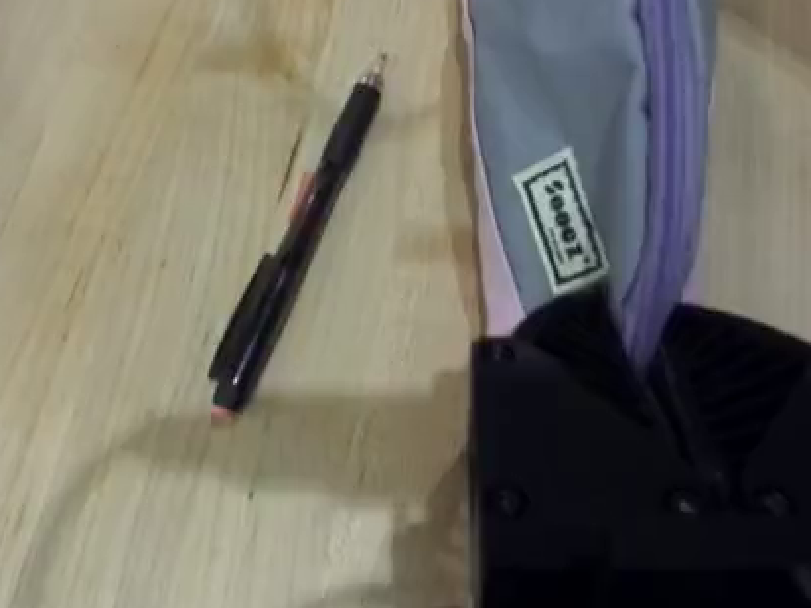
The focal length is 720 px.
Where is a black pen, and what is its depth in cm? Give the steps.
Pixel: (296, 249)
Edges: (217, 409), (379, 58)
Size in pixels = √((379 − 217)² + (409 − 58)²) = 387 px
Actual size ≈ 14.6 cm
Depth = focal length × actual size ÷ size in pixels = 720 × 14.6 ÷ 387 = 27.2 cm
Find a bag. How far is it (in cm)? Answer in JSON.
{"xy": [573, 121], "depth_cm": 20.3}
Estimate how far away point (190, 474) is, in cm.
23.2
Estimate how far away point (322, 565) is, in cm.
22.6
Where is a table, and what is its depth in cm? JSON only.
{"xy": [70, 299], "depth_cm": 24.7}
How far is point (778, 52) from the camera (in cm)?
29.8
